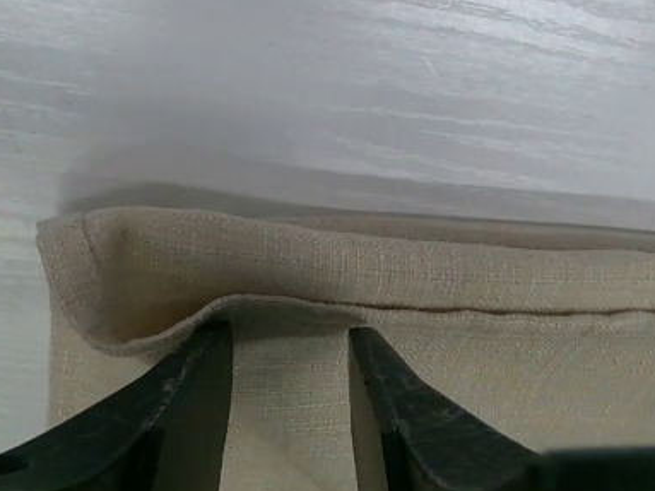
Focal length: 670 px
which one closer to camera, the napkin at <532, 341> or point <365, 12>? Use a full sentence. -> Comparing how far the napkin at <532, 341> and point <365, 12> are from the camera, the nearer is point <365, 12>.
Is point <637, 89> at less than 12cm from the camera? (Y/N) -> N
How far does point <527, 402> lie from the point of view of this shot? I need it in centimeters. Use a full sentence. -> Point <527, 402> lies at roughly 19.0cm from the camera.
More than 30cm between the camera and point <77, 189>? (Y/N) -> N
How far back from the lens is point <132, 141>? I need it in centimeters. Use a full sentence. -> In camera coordinates, point <132, 141> has a depth of 14.8cm.
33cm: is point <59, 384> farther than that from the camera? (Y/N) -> N
